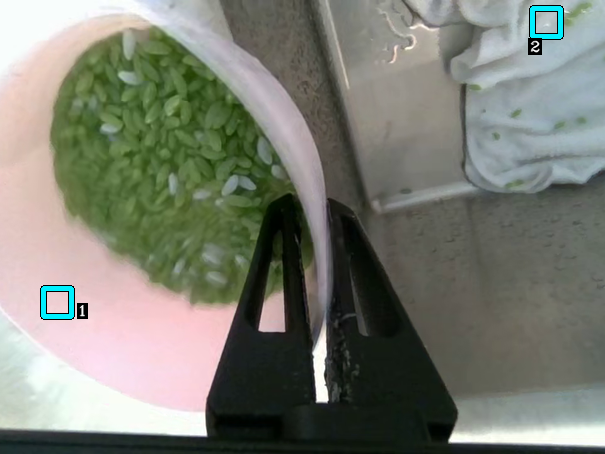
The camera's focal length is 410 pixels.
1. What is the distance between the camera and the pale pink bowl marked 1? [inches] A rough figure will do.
7 inches
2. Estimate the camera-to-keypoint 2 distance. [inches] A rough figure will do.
11 inches
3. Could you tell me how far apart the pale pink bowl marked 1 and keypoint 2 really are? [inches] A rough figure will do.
13 inches
